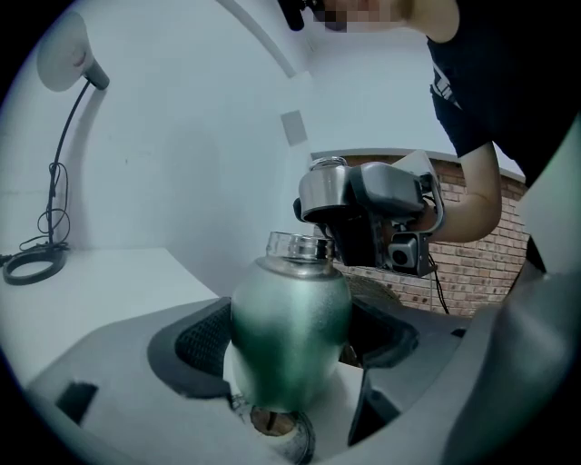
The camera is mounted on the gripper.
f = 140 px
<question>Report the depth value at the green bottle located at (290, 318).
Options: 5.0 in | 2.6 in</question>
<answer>2.6 in</answer>
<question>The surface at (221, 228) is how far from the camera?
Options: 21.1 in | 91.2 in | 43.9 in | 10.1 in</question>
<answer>21.1 in</answer>
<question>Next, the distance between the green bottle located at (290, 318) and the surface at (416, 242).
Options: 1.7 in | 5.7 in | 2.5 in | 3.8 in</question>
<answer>5.7 in</answer>
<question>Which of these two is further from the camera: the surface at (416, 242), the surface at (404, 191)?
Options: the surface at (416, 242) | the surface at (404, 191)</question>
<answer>the surface at (416, 242)</answer>
